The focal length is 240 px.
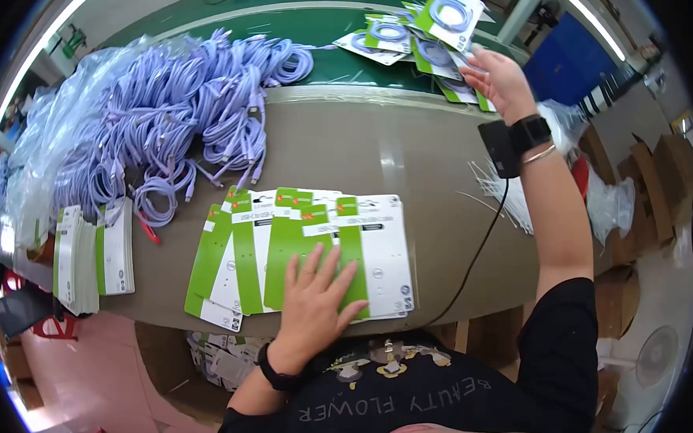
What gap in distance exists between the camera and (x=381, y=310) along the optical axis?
1.074ft

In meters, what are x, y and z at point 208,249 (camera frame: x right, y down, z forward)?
(-0.210, 0.048, 0.323)

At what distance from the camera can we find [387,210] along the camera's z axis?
36.9cm

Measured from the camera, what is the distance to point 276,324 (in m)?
0.314

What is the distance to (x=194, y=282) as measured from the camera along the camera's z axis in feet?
1.010

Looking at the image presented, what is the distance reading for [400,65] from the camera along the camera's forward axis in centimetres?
46.0

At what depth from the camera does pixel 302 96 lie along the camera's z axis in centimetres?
42.3

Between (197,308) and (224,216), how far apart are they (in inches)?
5.93

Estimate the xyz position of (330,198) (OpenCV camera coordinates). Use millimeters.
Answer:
(-25, -28, 366)

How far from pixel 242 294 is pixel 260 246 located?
7.7cm

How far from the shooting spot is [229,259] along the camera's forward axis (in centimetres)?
32.3

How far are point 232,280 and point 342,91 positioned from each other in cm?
39.4

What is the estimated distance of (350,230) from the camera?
35.6 cm

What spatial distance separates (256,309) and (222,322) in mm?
61

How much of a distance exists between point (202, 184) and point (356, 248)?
0.909 ft

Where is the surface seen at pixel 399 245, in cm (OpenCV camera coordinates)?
(8.1, 4.4, 36.0)

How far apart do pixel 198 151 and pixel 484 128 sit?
0.436 m

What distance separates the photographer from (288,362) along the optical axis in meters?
0.252
